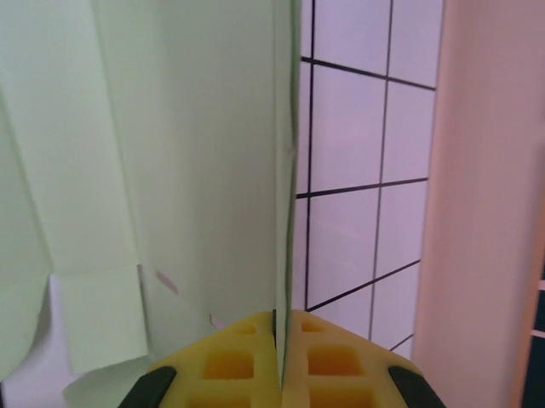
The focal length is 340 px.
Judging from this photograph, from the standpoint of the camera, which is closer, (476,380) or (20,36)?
(20,36)

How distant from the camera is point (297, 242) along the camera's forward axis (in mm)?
264

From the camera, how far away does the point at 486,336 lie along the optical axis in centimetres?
39.6

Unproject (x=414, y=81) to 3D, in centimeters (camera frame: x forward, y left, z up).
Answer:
(33.9, -14.4, 12.9)

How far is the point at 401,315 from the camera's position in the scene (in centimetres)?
39.9

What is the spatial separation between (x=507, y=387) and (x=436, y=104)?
1.109 feet

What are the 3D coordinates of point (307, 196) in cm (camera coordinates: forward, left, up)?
(26.4, -2.8, 0.8)

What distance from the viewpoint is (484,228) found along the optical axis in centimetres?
38.4

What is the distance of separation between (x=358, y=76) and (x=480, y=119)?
0.185 m

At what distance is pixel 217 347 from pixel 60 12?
0.532 feet

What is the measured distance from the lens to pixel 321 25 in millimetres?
246

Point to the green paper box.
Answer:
(170, 153)

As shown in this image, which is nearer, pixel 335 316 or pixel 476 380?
pixel 335 316

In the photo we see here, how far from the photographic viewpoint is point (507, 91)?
352 mm

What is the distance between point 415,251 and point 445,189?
86 millimetres

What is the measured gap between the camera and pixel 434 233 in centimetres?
42.3

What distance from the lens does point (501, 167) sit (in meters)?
0.365

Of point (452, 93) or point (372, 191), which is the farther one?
point (452, 93)
